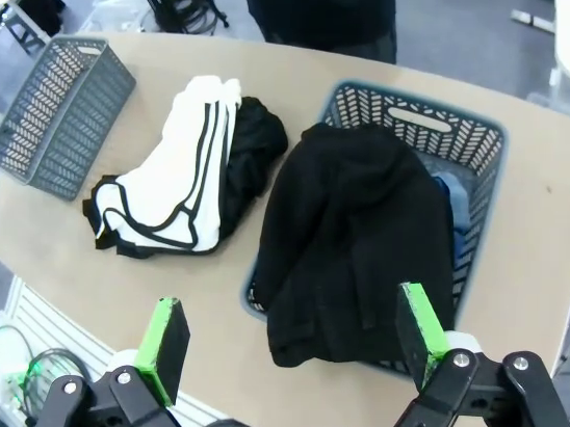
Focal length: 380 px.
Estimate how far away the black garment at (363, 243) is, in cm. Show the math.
Real size ≈ 19.1 cm
Opposite edges: (261, 245), (452, 243)
Size in pixels = √((452 - 261)² + (245 - 243)²) = 191 px
Distance from the camera = focal length · real size / size in pixels = 380 · 19.1 / 191 = 38.0 cm
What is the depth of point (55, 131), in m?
0.532
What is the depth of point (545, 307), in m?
0.437
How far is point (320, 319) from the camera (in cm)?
30.7
